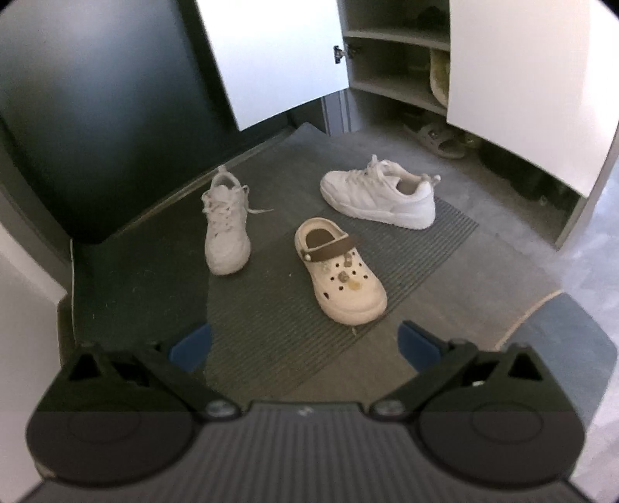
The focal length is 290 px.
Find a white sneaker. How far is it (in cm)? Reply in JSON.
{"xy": [381, 192], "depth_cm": 58.7}
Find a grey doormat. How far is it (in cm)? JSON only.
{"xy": [274, 337], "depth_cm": 51.9}
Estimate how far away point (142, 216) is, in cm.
83.9
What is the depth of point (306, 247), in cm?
58.9
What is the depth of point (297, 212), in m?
0.713
